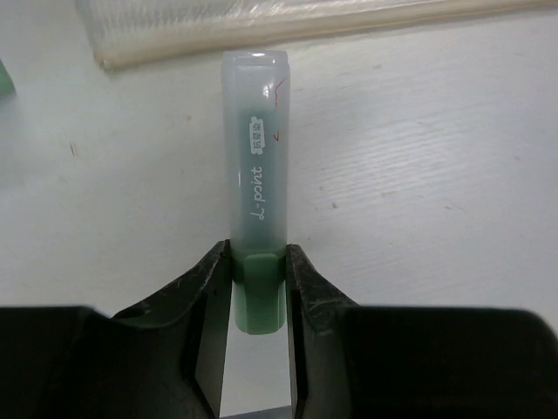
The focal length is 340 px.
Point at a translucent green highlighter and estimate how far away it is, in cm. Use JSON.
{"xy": [256, 89], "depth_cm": 12.1}
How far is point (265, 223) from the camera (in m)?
0.137
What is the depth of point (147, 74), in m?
0.170
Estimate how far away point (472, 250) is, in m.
0.189
